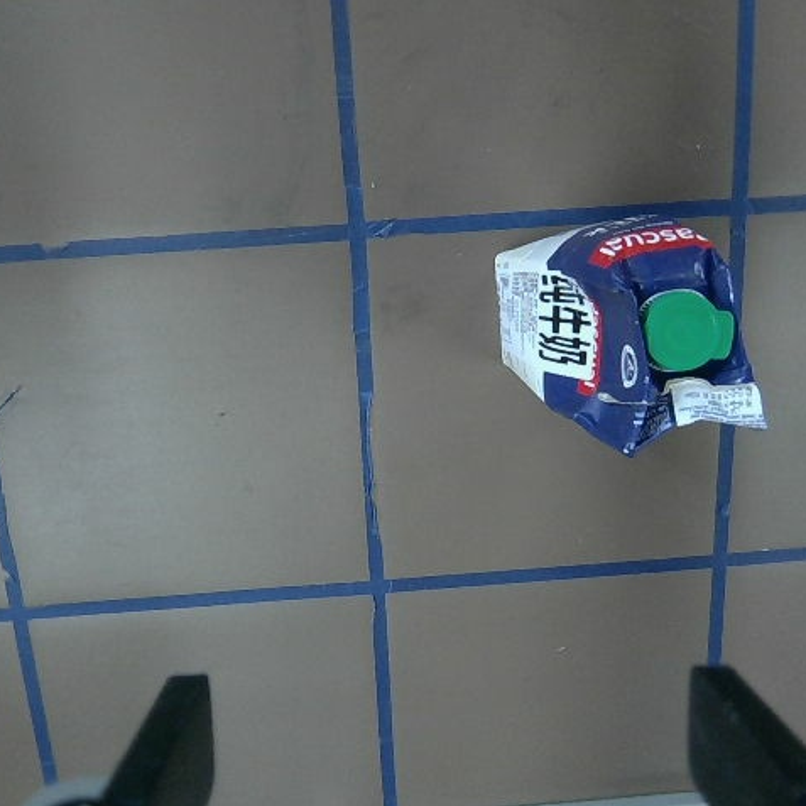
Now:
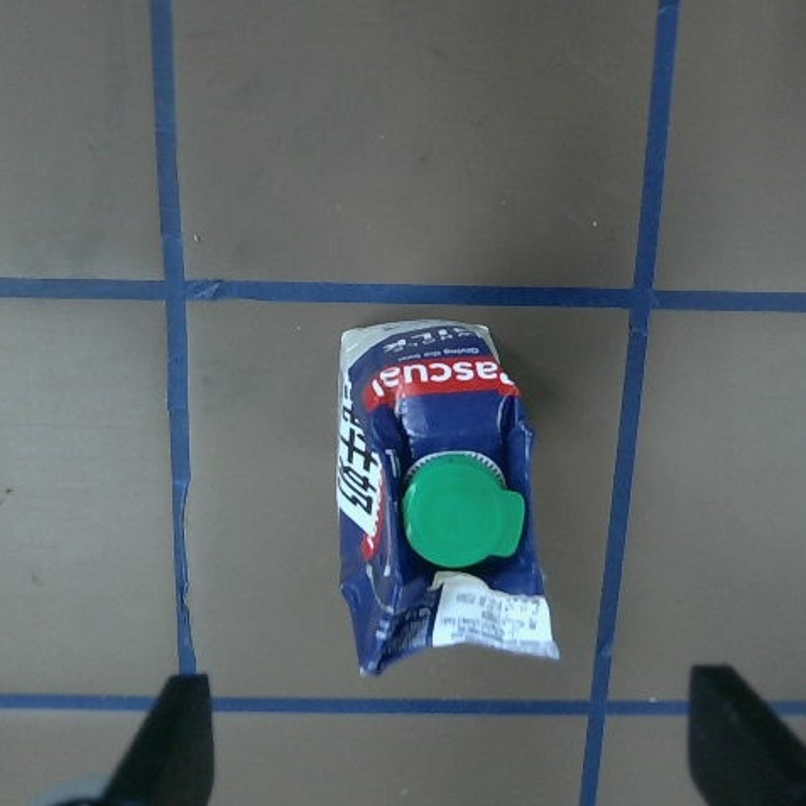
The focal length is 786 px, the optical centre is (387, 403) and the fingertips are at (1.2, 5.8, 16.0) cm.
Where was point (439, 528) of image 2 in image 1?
[672, 343]
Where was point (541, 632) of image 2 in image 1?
[755, 408]
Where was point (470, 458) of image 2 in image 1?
[687, 293]
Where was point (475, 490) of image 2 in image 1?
[697, 312]
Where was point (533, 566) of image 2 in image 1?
[742, 364]
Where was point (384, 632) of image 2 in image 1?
[641, 420]
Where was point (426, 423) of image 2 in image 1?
[651, 271]
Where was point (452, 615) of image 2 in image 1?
[686, 406]
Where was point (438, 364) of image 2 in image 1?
[648, 232]
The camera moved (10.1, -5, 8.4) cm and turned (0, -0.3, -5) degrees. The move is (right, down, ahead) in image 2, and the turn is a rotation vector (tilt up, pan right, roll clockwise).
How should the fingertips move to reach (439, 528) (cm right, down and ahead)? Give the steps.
Same point in image 1: (672, 343)
Lens distortion: small
With the camera's turn undone = (672, 343) rotated by (0, 0.3, 5) degrees = (681, 368)
Shift in x = 681 - 439 = 242 px
Pixels from centre = 681 - 387 = 294 px
Depth = (focal length · move right - pixels from centre · move ahead) / shift = (786 · 10.1 - 294 · 8.4) / 242 = (7938.6 - 2469.6) / 242 = 5469 / 242 = 22.6 cm
Right of the camera = (x - centre x) · depth / focal length = (439 - 387) · 22.6 / 786 = 1.5 cm
Down from the camera = (y - centre y) · depth / focal length = (528 - 403) · 22.6 / 786 = 3.6 cm
Offset = (right, down, depth) - fingertips = (1.5, 3.6, 22.6) - (1.2, 5.8, 16.0) = (0.3, -2.2, 6.6) cm
Between the fingers? no
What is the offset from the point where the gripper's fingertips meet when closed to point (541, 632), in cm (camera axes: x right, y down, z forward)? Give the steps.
Same point in image 1: (755, 408)
Lens distortion: small
With the camera's turn undone = (755, 408) rotated by (0, 0.3, 5) degrees = (758, 440)
Shift in x = 758 - 541 = 217 px
Pixels from centre = 758 - 387 = 371 px
Depth = (focal length · move right - pixels from centre · move ahead) / shift = (786 · 10.1 - 371 · 8.4) / 217 = (7938.6 - 3116.4) / 217 = 4822.2 / 217 = 22.2 cm
Right of the camera = (x - centre x) · depth / focal length = (541 - 387) · 22.2 / 786 = 4.3 cm
Down from the camera = (y - centre y) · depth / focal length = (632 - 403) · 22.2 / 786 = 6.5 cm
Offset = (right, down, depth) - fingertips = (4.3, 6.5, 22.2) - (1.2, 5.8, 16.0) = (3.1, 0.7, 6.2) cm
Between the fingers? no
